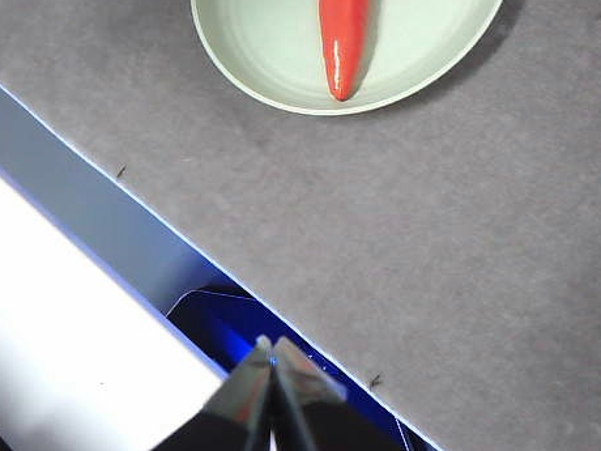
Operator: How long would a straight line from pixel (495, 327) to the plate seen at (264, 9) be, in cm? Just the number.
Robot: 25.1
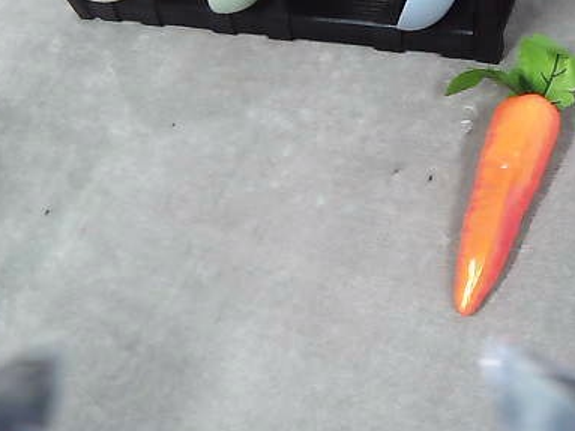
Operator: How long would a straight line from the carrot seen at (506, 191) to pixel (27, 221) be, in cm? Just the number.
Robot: 36.3
